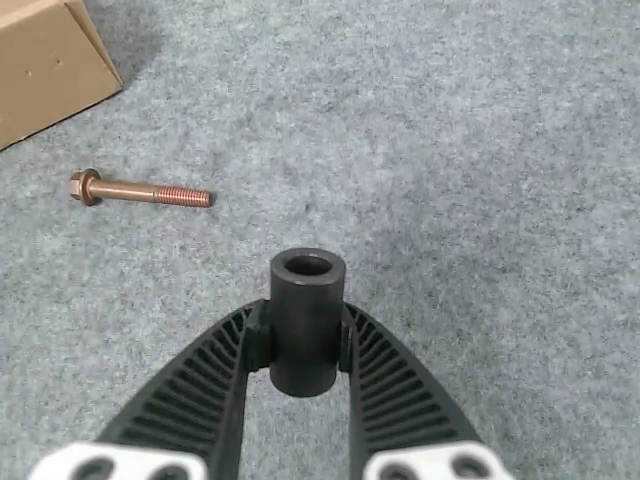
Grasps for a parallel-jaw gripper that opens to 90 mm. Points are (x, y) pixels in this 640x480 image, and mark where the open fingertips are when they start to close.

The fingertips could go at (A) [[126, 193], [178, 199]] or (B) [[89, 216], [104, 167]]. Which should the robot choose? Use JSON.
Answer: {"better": "B", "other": "too_narrow"}

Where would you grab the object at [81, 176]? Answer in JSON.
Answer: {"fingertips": [[67, 198], [225, 193]]}

